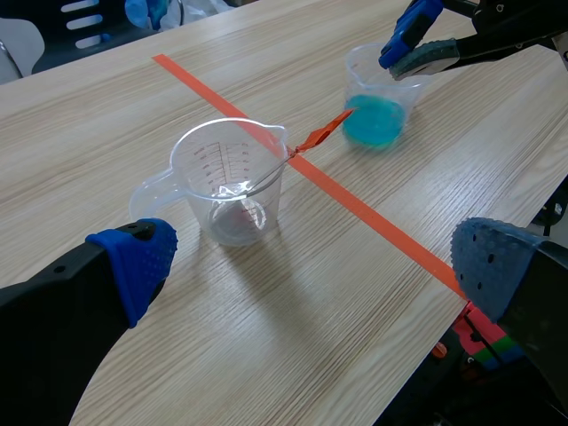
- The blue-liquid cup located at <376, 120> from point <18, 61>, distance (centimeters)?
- 111.5 cm.
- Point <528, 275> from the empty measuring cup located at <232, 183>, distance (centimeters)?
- 30.2 cm.
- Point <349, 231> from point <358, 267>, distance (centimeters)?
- 4.1 cm.
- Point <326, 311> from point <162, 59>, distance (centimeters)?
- 45.6 cm.
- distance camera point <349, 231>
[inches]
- 13.7 in.
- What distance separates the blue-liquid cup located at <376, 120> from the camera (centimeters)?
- 39.8 cm.
